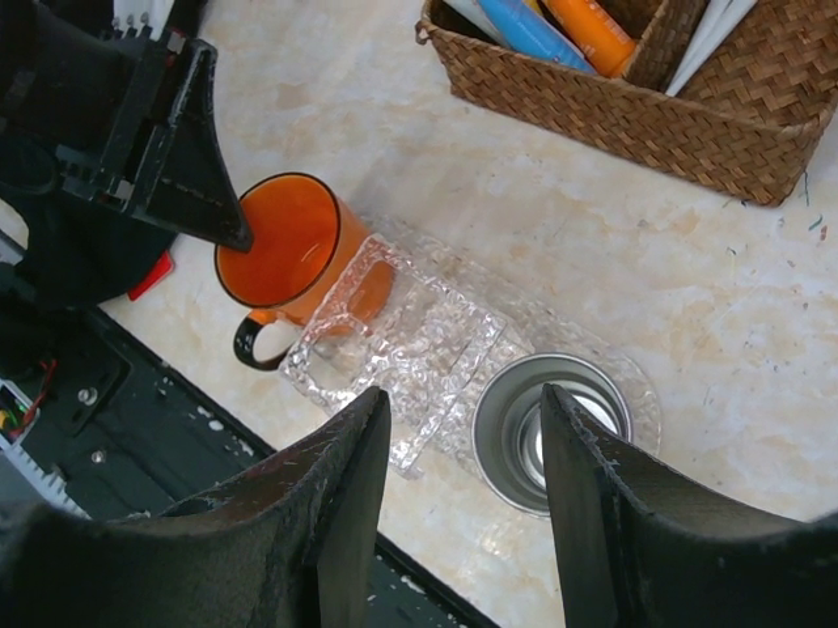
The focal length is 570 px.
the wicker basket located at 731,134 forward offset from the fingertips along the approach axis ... 19.8 centimetres
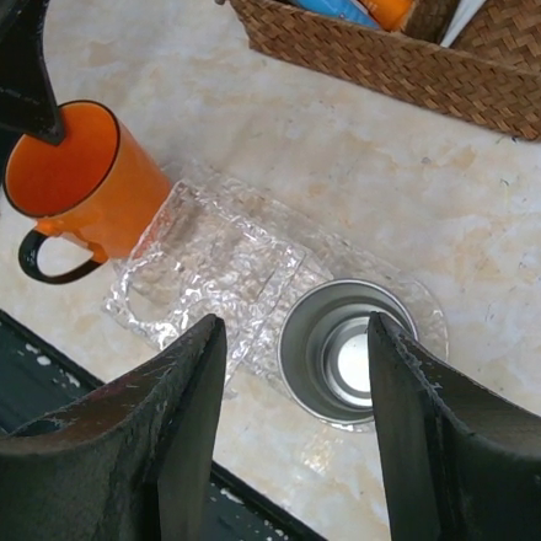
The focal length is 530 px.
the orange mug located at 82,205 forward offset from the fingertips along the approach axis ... 15.2 centimetres
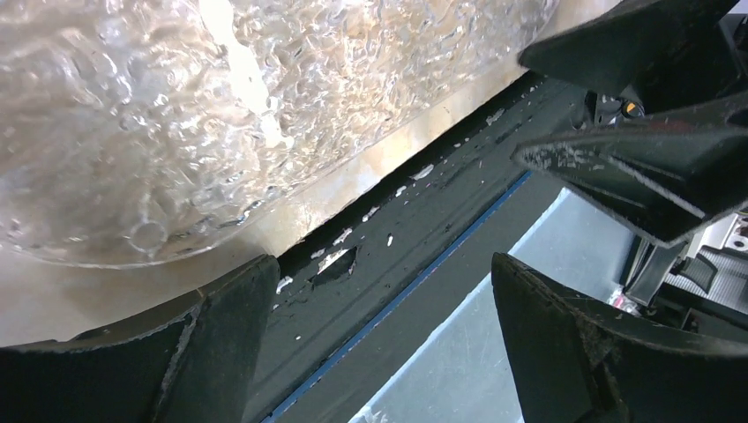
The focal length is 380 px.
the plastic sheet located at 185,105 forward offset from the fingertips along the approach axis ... 1.4 centimetres
